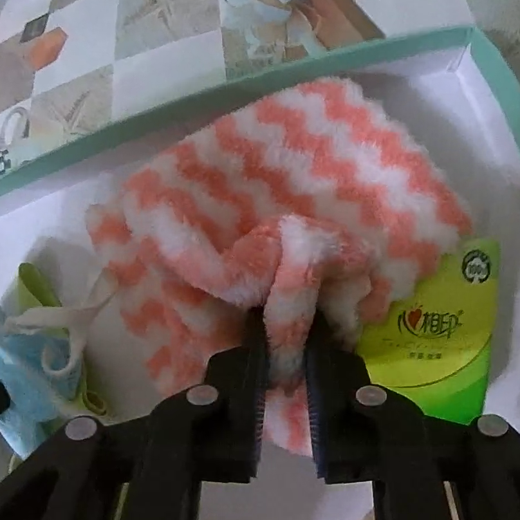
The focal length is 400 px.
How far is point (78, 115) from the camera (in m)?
0.187
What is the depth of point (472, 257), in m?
0.116
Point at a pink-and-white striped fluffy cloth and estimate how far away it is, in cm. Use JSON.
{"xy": [304, 201], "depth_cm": 12.8}
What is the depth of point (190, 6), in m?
0.187
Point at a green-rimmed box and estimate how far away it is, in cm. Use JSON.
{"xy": [446, 82], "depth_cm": 15.2}
